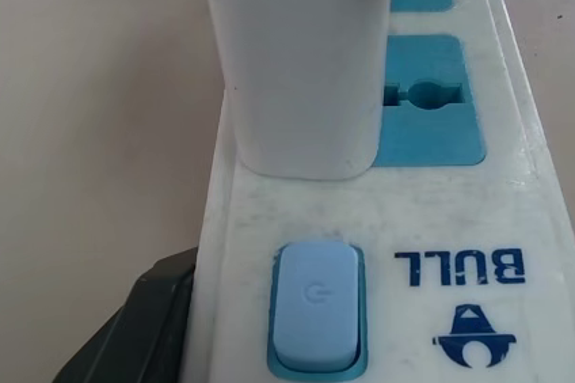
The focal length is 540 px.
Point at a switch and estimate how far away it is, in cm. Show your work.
Pixel: (316, 295)
Edges: (315, 241), (315, 372)
Apparent size = 372 - 241 = 131 px
Actual size ~ 1.8 cm
Distance = focal length * actual size / apparent size = 540 * 1.8 / 131 = 7.4 cm
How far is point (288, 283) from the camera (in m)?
0.073
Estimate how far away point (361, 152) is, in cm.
8.5
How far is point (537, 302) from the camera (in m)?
0.074
